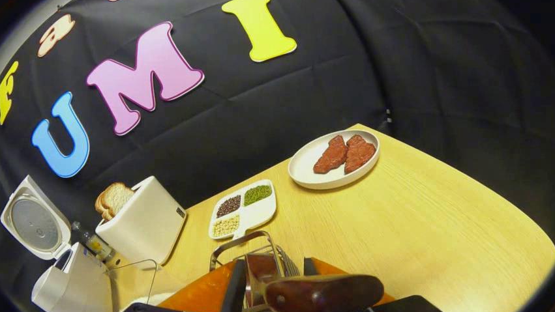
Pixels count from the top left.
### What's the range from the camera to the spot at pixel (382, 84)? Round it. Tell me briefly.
0.66m, roughly.

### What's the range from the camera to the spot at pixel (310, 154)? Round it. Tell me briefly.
0.48m, roughly.

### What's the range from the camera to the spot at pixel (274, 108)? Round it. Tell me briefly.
0.62m, roughly.

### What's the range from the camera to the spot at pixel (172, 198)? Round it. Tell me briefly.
0.49m, roughly.

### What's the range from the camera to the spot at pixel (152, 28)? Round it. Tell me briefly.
0.46m, roughly.

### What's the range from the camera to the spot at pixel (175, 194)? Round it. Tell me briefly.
0.64m, roughly.

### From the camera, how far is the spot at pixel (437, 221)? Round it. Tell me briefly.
About 0.19m.

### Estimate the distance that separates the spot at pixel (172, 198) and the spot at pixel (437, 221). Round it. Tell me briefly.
Straight line: 0.57m.

